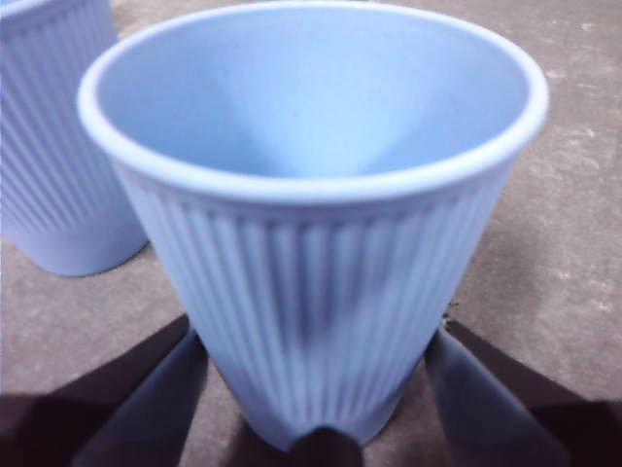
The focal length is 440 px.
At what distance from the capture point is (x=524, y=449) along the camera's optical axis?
80mm

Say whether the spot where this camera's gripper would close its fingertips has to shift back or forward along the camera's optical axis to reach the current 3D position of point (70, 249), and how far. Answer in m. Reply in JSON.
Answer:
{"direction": "forward", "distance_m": 0.038}

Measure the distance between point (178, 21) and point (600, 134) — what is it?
234 millimetres

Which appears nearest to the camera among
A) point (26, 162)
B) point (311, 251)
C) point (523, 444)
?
point (311, 251)

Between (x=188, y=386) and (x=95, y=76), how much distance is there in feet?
0.24

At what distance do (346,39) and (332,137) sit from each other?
0.083 feet

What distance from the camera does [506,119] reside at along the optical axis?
0.07 meters

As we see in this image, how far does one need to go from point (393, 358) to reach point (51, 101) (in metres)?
0.12

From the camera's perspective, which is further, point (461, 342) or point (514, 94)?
point (461, 342)

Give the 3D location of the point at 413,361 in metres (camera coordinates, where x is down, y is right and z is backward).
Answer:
(0.030, 0.022, -0.100)

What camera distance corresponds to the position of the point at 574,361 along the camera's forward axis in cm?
15.4

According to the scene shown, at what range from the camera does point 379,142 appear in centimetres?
11.5

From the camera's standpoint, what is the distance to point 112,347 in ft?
0.54

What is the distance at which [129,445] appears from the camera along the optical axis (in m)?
0.08

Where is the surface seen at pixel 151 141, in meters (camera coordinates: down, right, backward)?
(-0.018, -0.033, -0.088)

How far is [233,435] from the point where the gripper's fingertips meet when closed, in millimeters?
49

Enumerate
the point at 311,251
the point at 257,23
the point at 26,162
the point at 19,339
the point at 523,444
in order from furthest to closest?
the point at 19,339 → the point at 26,162 → the point at 257,23 → the point at 523,444 → the point at 311,251

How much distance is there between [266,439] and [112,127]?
0.346 ft

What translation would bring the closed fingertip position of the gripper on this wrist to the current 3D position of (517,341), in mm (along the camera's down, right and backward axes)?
(14, 72, -26)

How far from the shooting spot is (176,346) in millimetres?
101

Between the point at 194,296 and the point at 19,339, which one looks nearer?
the point at 194,296

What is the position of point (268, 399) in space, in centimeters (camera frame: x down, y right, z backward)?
(3.8, -1.1, -9.9)

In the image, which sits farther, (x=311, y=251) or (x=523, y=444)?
(x=523, y=444)

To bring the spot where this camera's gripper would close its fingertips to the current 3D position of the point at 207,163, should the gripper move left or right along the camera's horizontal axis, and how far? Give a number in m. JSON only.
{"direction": "left", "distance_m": 0.027}

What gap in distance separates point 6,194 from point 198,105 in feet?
0.28

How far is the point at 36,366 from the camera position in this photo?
0.526 ft

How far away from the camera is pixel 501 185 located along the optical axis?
6.8 cm
